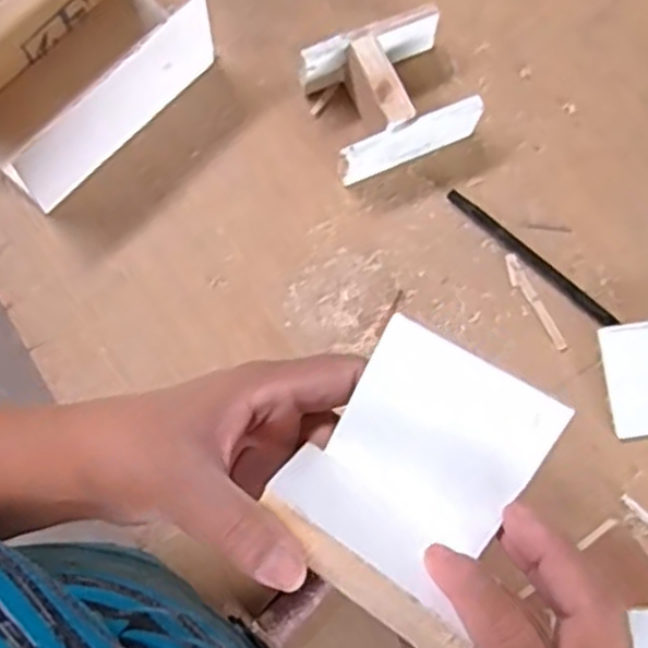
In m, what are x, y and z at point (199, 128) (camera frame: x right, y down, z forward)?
(-0.077, -0.120, 0.515)

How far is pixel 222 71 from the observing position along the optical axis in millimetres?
522

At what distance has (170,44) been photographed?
47.8 cm

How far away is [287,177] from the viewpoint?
50.9 cm

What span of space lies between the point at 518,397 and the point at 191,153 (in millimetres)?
299

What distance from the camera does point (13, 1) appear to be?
0.467 metres

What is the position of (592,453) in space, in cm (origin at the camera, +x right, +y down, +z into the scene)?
(15.4, 7.5, 46.9)

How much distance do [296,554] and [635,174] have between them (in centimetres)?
35.9

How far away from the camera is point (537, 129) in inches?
20.52

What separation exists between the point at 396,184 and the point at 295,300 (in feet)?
0.315

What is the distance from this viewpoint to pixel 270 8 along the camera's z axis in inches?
21.14

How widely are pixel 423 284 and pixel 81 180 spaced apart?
217mm

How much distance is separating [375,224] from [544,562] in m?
0.271

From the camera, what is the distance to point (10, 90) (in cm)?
51.5

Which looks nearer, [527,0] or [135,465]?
[135,465]

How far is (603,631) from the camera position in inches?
10.29

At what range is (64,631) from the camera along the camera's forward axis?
261mm

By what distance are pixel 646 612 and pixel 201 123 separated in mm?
377

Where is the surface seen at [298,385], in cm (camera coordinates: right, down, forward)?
(-1.0, 2.4, 31.3)

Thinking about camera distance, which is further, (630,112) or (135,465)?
(630,112)
